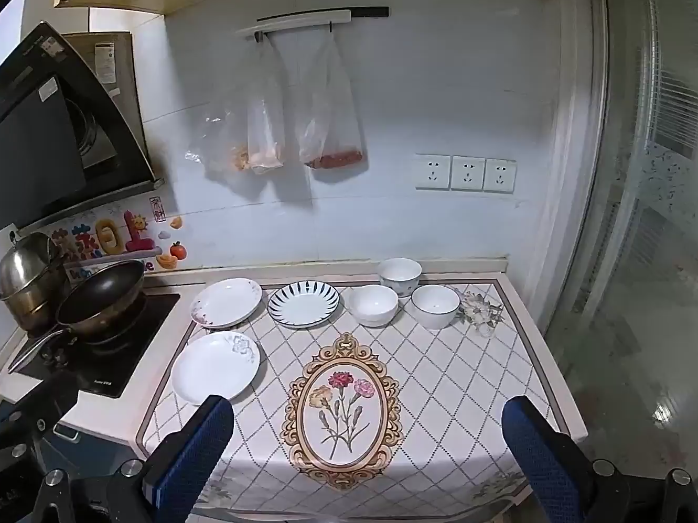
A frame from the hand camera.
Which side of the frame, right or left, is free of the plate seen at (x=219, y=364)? right
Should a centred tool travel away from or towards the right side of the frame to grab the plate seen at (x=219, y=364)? away from
